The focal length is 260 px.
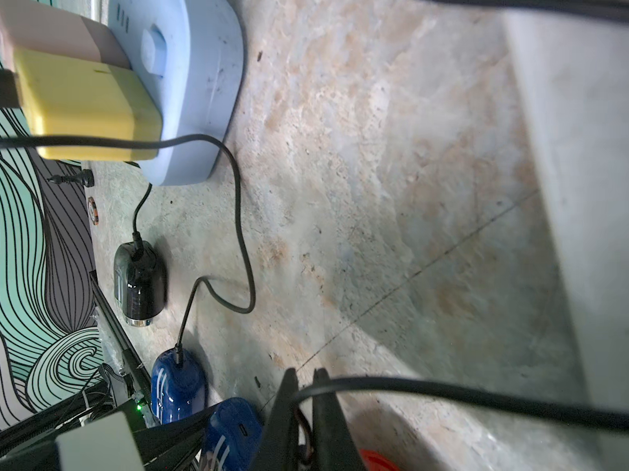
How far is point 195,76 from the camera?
10.9cm

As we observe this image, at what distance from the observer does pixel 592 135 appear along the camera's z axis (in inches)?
2.19

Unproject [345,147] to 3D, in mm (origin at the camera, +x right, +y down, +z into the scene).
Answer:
(11, -30, 97)

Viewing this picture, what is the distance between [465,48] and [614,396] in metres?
0.085

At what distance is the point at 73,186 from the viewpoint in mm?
415

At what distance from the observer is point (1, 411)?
45.4cm

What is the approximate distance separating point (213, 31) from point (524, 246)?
130 millimetres

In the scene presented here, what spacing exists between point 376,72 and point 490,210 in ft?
0.170

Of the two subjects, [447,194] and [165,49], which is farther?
[165,49]

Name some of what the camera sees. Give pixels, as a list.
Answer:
- black cable (449, 390)

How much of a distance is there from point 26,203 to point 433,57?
0.567 meters

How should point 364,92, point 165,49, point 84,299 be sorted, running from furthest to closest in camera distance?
point 84,299 > point 165,49 > point 364,92

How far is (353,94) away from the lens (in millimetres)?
91

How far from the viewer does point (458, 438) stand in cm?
9.2

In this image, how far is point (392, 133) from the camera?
0.086 m

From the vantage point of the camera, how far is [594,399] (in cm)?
6.7

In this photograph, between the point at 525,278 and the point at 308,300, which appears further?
the point at 308,300

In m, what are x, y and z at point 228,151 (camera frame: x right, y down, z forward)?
(-0.045, -0.041, 0.135)
